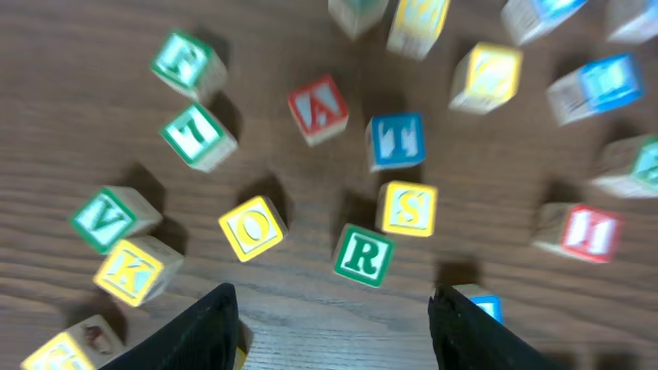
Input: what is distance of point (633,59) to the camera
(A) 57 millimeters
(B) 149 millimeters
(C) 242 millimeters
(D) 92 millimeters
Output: C
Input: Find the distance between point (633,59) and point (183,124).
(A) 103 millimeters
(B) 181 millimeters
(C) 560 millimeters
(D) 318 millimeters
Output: D
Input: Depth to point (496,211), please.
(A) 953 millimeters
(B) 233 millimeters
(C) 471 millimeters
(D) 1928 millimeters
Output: B
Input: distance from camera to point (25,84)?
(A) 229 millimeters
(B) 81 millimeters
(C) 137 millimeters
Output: A
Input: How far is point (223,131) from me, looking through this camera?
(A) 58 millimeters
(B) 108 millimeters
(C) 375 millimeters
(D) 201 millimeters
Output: D
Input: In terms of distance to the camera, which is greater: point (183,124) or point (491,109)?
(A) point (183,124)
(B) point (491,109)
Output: B
